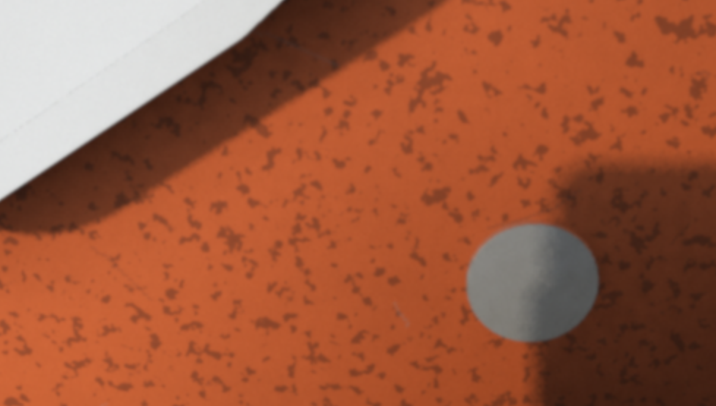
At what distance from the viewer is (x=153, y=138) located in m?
0.14

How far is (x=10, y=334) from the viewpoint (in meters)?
0.16

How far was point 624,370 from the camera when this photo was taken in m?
0.15

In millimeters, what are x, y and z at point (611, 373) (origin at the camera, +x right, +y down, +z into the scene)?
(44, 29, 150)

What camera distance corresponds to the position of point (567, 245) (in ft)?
0.46

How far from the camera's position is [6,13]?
0.13 m

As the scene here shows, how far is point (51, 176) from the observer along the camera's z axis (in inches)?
5.69

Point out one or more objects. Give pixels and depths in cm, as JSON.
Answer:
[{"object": "coin", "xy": [532, 280], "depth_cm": 14.3}]

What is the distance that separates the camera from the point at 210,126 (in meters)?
0.14

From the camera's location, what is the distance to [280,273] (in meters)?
0.15
